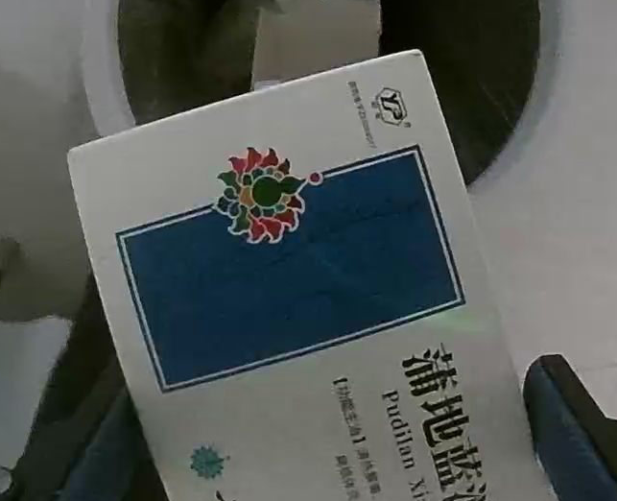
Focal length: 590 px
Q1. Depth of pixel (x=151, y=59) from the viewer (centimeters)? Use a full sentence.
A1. Pixel (x=151, y=59) sits 34.1cm from the camera.

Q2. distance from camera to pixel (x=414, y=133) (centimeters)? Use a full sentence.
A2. The range from the camera to pixel (x=414, y=133) is 11.1cm.

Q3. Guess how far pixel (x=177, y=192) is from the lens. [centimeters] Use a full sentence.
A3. Measured from the camera, pixel (x=177, y=192) is 10.9cm away.

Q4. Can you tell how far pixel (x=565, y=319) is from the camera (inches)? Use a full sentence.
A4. From the viewpoint of this photo, pixel (x=565, y=319) is 29.7in away.

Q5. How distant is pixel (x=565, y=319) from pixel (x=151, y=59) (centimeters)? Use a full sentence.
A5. The vector from pixel (x=151, y=59) to pixel (x=565, y=319) has a length of 64.2cm.

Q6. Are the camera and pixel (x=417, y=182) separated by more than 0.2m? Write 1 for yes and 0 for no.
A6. 0

